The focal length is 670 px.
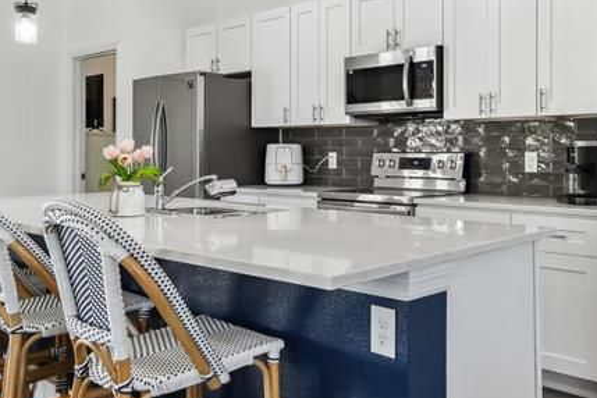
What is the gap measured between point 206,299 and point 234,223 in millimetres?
284

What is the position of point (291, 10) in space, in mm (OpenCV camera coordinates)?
(-39, -1347, 4665)

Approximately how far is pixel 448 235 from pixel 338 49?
2.67 meters

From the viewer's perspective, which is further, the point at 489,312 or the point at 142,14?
the point at 142,14

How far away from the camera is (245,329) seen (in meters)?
2.05

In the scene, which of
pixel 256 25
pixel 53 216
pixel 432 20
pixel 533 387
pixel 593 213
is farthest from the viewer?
pixel 256 25

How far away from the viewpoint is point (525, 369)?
213 centimetres

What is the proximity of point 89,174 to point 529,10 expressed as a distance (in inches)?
170

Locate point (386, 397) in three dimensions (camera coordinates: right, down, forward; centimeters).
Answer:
(23, 50, 175)

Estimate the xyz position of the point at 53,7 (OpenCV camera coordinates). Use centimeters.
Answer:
(-221, -177, 622)

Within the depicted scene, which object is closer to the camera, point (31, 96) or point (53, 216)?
point (53, 216)

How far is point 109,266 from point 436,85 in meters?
2.62

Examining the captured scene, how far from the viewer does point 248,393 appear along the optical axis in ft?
7.21

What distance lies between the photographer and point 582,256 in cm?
294

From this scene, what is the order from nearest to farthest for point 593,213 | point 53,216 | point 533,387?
point 53,216 → point 533,387 → point 593,213

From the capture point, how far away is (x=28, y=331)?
222cm

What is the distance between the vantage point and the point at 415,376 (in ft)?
5.56

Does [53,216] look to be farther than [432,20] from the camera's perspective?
No

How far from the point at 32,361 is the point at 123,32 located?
3.39 metres

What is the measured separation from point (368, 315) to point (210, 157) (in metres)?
3.24

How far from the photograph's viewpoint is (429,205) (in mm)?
3584

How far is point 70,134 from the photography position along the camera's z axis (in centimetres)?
634

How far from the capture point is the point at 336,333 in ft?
6.15
